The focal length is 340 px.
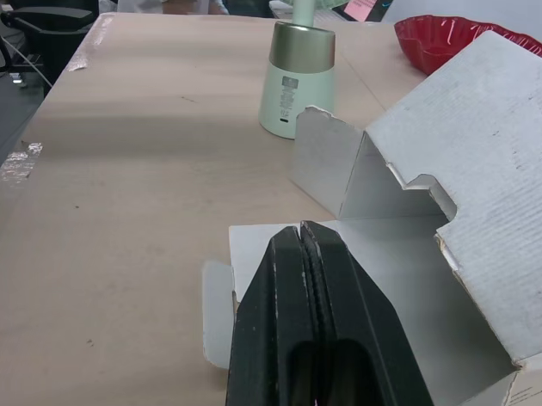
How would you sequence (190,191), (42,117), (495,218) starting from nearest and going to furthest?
(495,218)
(190,191)
(42,117)

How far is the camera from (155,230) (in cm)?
24.0

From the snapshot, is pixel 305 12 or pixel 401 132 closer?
pixel 401 132

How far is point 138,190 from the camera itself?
0.27 metres

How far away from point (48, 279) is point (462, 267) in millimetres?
220

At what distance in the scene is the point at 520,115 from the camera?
0.443 feet

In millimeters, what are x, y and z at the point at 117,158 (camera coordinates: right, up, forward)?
(-133, 38, 295)

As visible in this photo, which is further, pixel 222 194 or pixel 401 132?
pixel 222 194

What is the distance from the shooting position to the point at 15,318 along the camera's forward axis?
0.18 metres

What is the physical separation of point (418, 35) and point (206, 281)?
56.1 cm

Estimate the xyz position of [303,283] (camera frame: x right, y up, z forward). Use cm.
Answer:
(0.6, -1.6, 6.8)

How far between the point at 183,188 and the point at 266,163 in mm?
78

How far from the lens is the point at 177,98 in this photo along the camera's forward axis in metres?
0.39

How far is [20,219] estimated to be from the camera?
236 mm

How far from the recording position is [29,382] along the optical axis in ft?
0.54

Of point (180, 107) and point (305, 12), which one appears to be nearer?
point (305, 12)

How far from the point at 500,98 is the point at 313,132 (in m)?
0.11

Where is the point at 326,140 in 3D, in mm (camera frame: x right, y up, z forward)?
(37, 41, 226)

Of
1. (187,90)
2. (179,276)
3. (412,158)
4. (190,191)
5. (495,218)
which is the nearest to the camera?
(495,218)

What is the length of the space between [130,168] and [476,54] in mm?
255

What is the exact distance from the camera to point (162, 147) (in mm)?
313

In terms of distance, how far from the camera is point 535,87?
0.450 feet

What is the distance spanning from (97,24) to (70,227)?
1.502 feet
